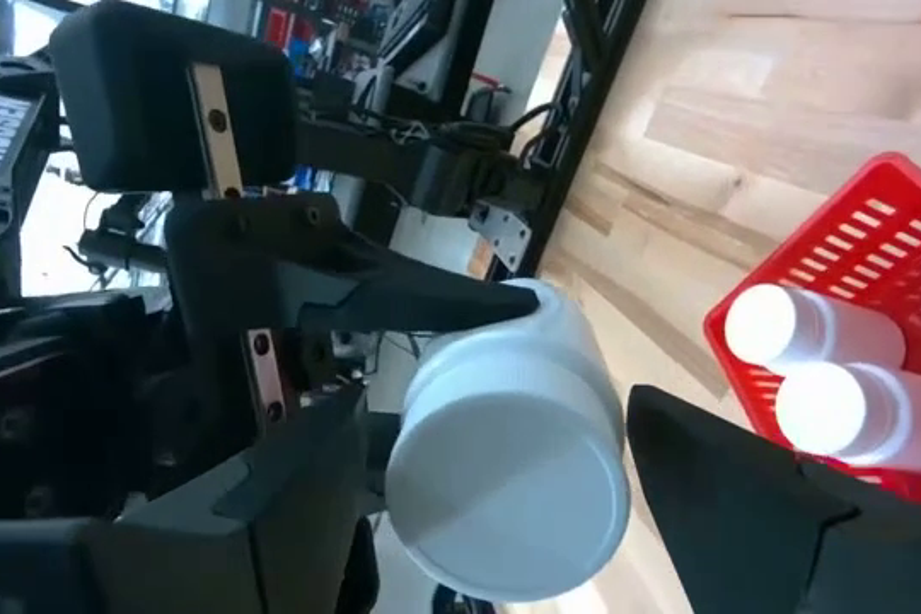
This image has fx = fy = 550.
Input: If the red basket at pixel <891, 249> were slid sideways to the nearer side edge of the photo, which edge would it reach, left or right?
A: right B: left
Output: A
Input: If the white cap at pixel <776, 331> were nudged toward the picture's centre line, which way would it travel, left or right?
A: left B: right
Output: A
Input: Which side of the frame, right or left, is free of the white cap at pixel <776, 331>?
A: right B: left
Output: B
